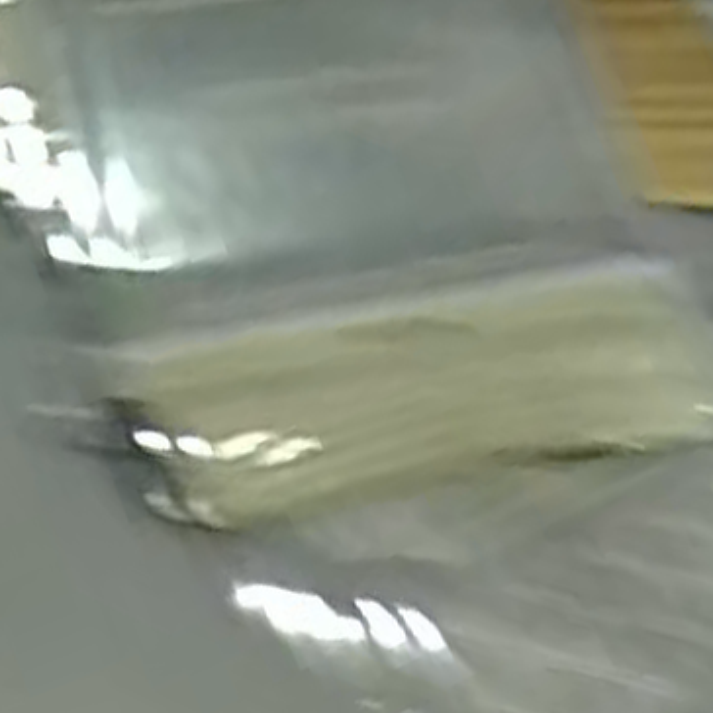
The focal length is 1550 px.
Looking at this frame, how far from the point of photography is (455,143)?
527 mm

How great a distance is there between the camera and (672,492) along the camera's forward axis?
46.8 centimetres

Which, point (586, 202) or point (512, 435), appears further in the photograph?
point (586, 202)

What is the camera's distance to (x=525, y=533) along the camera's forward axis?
0.446 metres

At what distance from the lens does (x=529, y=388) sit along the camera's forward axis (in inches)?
18.56

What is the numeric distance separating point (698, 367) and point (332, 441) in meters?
0.124

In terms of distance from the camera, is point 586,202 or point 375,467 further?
point 586,202

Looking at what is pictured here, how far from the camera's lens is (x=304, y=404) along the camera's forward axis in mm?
454

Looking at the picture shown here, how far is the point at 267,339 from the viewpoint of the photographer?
475 millimetres

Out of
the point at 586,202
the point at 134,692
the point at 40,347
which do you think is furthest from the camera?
the point at 586,202

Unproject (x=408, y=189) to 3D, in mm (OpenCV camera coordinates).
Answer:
(16, -53, 512)

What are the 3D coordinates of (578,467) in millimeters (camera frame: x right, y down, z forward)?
(66, 33, 466)

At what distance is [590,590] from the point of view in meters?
0.437

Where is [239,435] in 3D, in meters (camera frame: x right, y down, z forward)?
(-0.034, 0.023, 0.446)

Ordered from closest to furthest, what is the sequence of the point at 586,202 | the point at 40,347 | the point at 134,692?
the point at 134,692 → the point at 40,347 → the point at 586,202

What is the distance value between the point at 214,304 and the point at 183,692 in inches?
4.88

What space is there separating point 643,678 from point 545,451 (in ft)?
0.254

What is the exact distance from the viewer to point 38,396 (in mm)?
464

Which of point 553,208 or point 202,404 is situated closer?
point 202,404

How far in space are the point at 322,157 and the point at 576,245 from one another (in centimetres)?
8.7

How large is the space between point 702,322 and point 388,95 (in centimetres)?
13.0

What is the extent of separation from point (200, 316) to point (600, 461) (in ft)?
0.423

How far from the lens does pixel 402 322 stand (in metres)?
0.478
